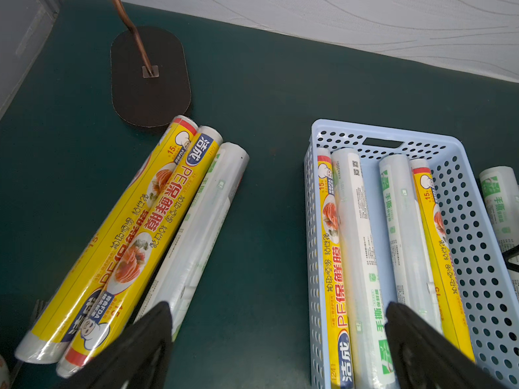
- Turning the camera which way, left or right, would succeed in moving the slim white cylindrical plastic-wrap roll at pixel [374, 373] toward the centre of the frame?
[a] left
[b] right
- b
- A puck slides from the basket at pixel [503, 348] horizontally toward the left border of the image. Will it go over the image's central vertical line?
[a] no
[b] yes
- b
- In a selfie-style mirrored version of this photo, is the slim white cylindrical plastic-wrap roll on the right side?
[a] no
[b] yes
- a
